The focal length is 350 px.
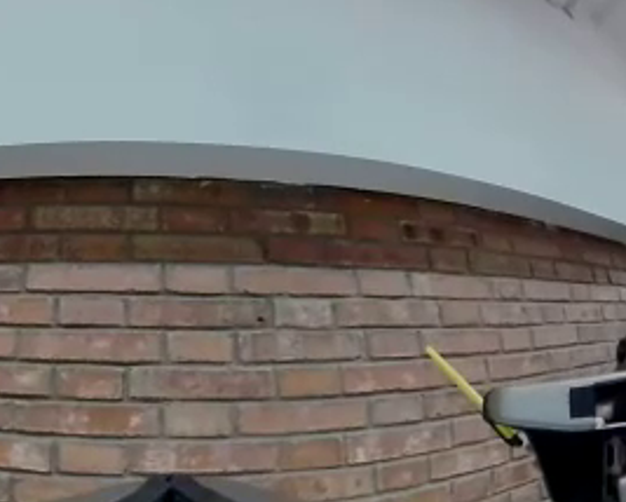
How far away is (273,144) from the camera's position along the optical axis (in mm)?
555

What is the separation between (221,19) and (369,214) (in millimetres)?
482

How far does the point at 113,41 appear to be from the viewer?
1.719ft

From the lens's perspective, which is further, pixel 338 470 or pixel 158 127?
pixel 338 470

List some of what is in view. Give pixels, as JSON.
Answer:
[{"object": "knife", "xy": [470, 390]}]

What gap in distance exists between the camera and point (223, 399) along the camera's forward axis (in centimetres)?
51.6

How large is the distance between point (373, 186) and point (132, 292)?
0.485 meters

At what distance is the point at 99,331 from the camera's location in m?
0.467

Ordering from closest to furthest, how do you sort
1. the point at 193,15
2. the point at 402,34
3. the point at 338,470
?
the point at 338,470
the point at 193,15
the point at 402,34

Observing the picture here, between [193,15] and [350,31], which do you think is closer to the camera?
[193,15]

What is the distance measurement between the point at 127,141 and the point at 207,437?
472 mm

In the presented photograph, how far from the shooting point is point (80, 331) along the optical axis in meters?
0.455

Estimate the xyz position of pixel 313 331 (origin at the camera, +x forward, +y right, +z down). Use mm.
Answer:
(621, 4, 138)

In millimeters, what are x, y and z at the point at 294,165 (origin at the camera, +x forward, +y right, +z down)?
(608, -27, -143)

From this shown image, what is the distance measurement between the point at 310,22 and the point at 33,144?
60.9 centimetres

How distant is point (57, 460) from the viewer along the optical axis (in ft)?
1.209

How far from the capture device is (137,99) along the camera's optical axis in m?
0.492

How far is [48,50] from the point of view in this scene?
0.467 m
